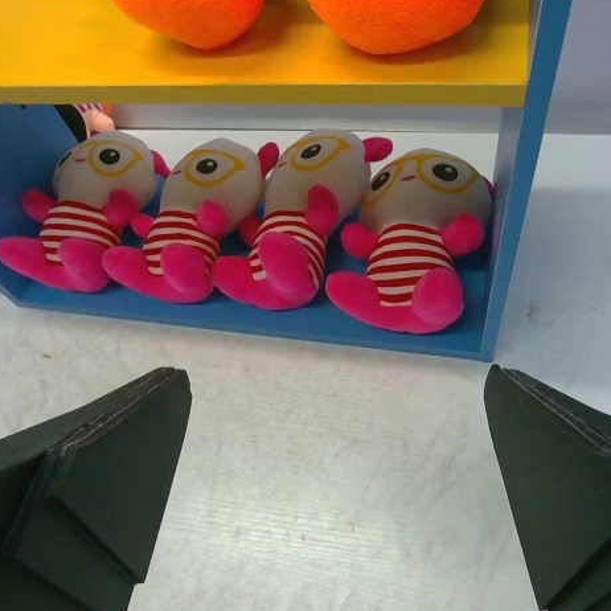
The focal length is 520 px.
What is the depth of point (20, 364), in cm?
52.9
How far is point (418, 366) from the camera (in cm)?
46.5
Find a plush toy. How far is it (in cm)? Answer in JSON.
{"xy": [426, 208], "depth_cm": 45.0}
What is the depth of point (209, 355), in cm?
50.4
